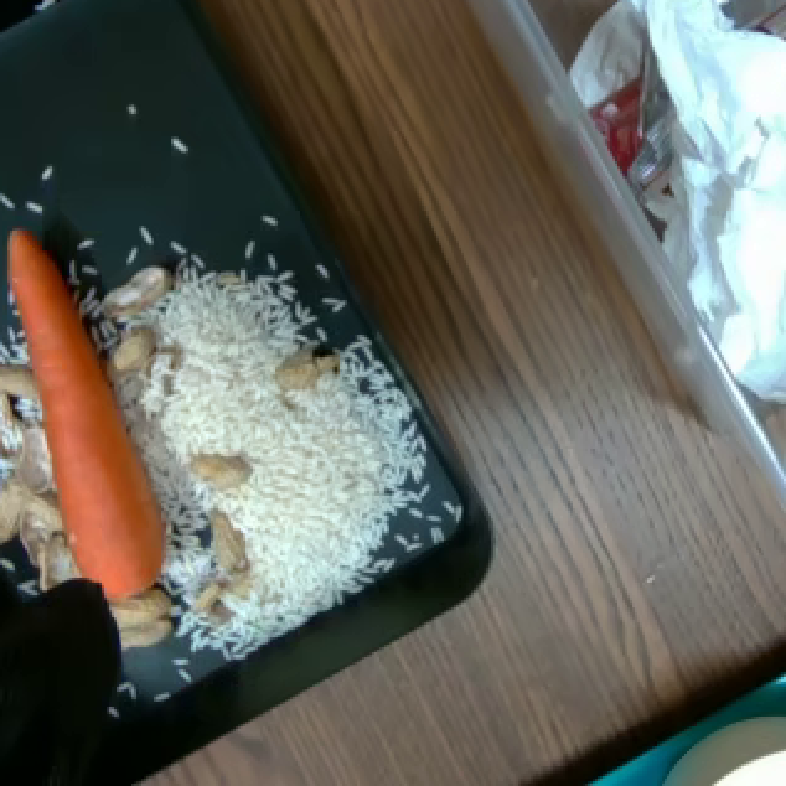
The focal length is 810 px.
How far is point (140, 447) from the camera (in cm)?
29.8
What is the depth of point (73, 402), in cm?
28.0
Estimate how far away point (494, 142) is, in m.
0.31
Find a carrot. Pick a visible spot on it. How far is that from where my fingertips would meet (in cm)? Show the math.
Where the fingertips would meet: pixel (493, 627), depth: about 9.5 cm
Carrot: pixel (97, 474), depth: about 27.9 cm
Forward = object depth - fingertip depth = 27.9 - 9.5 = 18.4 cm
Right of the fingertips: about -14.0 cm
Down from the fingertips: about 1.3 cm
Straight-line distance = sqrt(forward^2 + right^2 + down^2) = sqrt(18.4^2 + (-14.0)^2 + 1.3^2) = 23.2 cm
